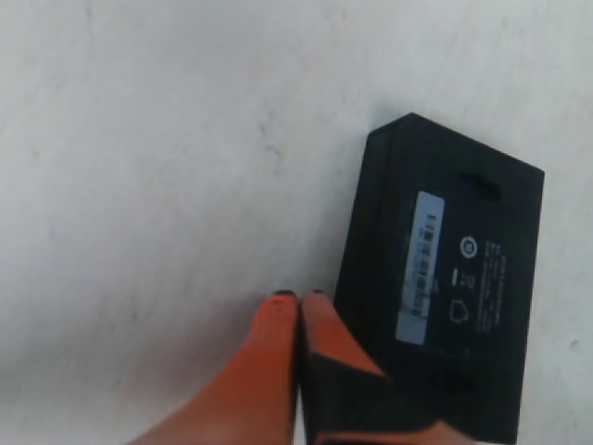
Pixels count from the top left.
to reach the black network box @ <435, 283> the gripper should move how much each direction in its frame
Roughly is fine. right: 4 cm; up: 1 cm; forward: 1 cm
